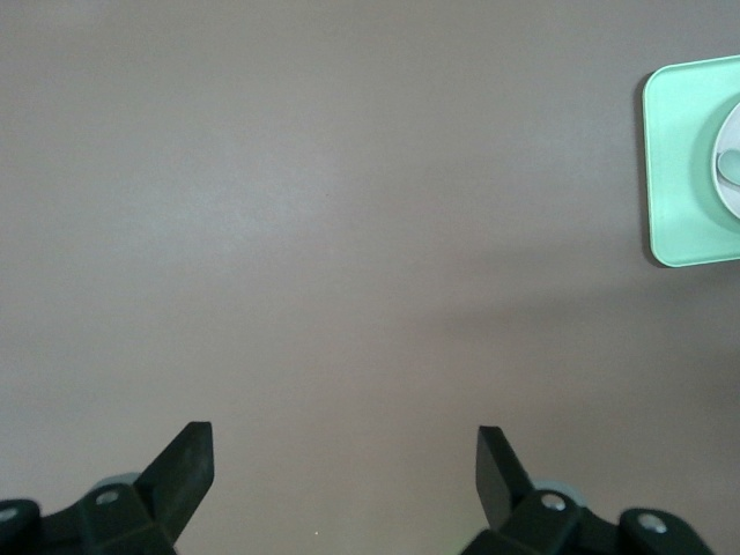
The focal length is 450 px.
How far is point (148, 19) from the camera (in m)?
0.593
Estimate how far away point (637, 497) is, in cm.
66.5
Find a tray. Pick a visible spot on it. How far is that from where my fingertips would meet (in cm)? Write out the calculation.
Where the fingertips would meet: at (345, 451), depth ≈ 16.4 cm
Tray: at (681, 174), depth ≈ 60.5 cm
Ahead = object depth − fingertip depth = 60.5 − 16.4 = 44.1 cm
Right of the fingertips ≈ 43.0 cm
Down from the fingertips ≈ -21.0 cm
Straight-line distance = √(ahead² + right² + down²) = √(44.1² + 43.0² + (-21.0)²) = 65.1 cm
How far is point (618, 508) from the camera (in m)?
0.668
